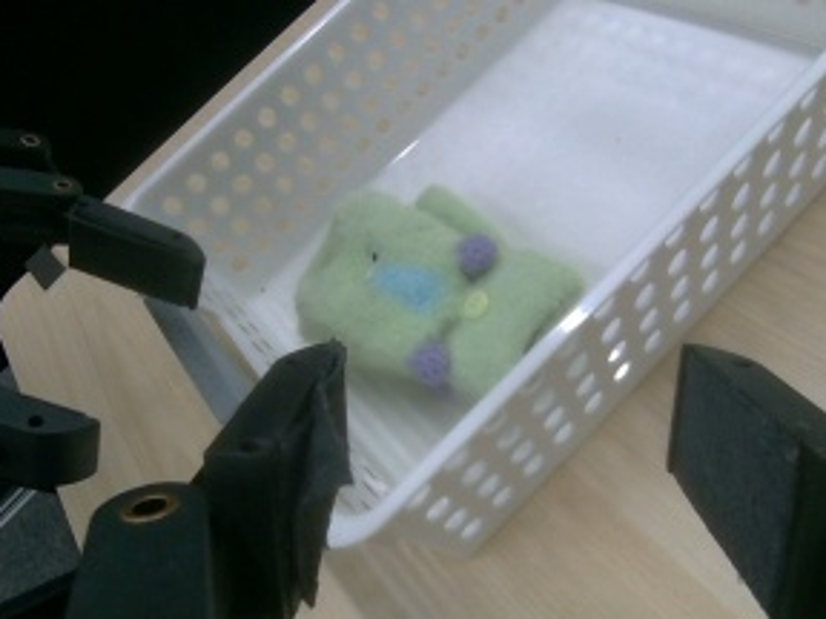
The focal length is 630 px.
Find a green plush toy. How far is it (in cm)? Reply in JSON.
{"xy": [434, 299], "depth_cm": 23.4}
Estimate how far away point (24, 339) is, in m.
0.408
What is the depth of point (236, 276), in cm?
32.4
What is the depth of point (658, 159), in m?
0.278
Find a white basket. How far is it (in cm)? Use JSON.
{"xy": [638, 124], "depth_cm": 29.2}
